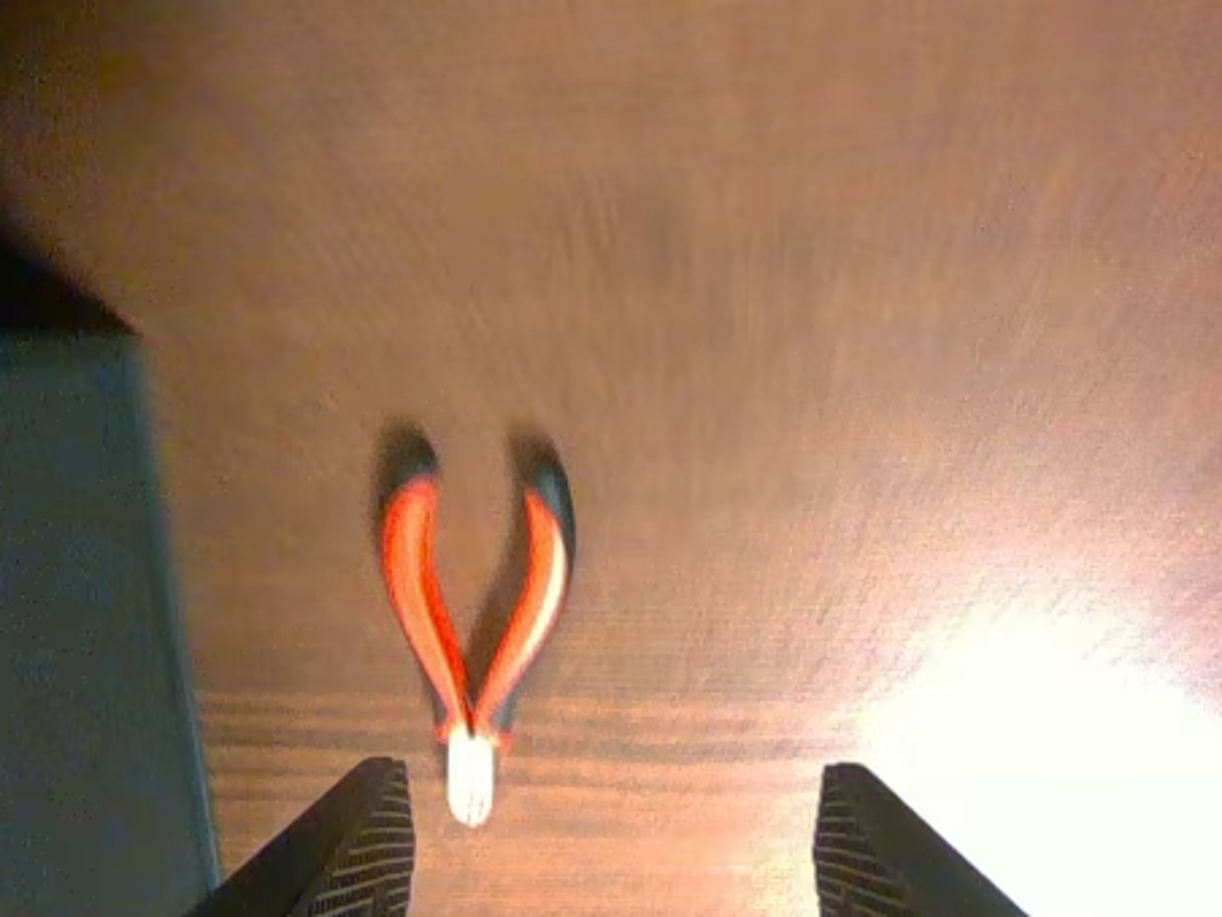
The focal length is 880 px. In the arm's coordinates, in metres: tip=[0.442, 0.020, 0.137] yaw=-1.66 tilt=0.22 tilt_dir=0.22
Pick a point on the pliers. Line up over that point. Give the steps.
Pliers: pixel (471, 715)
Going straight down, the gripper lands at: (650, 496)
Gap right in the image ≈ -0.050 m
Gap up in the image ≈ -0.066 m
Image right, in the arm's axes = (cos(yaw), sin(yaw)) = (cos(-1.66), sin(-1.66)) = (-0.089, -0.996)
Image up, in the arm's axes = (-sin(yaw), cos(yaw)) = (0.996, -0.089)
Move = gap right × image right + gap up × image up = -0.050 × (-0.089, -0.996) + (-0.066) × (0.996, -0.089) = (-0.061, 0.056) m
Target = tip + move = (0.442, 0.020) + (-0.061, 0.056) = (0.381, 0.076) m
Length of the move = √((-0.061)² + 0.056²) = 0.083 m
Lined up already (within 0.02 m)? 0.083 ≥ 0.02, so no
